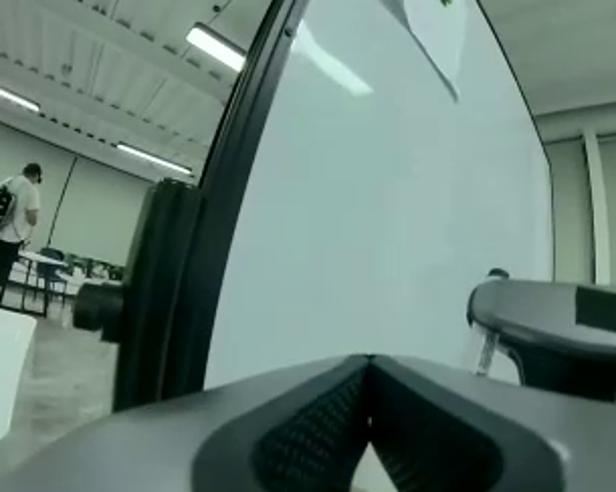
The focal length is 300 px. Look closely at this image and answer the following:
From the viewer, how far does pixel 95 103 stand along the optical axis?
3.223m

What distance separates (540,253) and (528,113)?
0.382m

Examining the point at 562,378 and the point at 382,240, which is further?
the point at 382,240

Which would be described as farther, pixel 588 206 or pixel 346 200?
pixel 588 206

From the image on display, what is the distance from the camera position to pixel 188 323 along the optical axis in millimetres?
126

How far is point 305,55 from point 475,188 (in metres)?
0.276

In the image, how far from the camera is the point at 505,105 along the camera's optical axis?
0.466m

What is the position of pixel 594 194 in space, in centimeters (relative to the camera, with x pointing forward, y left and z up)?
(143.3, -186.4, 30.2)

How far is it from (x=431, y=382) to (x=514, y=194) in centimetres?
52.5

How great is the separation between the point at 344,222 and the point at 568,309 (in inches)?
5.23

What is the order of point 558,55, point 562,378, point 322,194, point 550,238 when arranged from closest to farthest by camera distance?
point 562,378 < point 322,194 < point 550,238 < point 558,55

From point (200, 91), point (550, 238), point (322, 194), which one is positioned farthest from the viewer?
point (200, 91)

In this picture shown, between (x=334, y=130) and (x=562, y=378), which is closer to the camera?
(x=562, y=378)

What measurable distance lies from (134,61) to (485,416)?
128.21 inches

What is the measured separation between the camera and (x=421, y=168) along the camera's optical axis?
0.249 meters

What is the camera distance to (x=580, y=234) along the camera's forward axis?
1531 mm

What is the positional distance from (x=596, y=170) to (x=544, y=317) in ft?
7.553

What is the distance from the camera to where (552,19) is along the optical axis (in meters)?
1.088

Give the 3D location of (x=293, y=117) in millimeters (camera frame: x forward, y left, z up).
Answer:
(162, 10, 71)

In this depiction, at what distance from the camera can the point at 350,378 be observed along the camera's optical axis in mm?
97

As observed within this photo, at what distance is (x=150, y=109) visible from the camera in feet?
10.766

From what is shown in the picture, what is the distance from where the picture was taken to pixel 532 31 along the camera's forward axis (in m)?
1.226

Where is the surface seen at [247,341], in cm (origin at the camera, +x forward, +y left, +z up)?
(14.7, 3.0, -4.6)
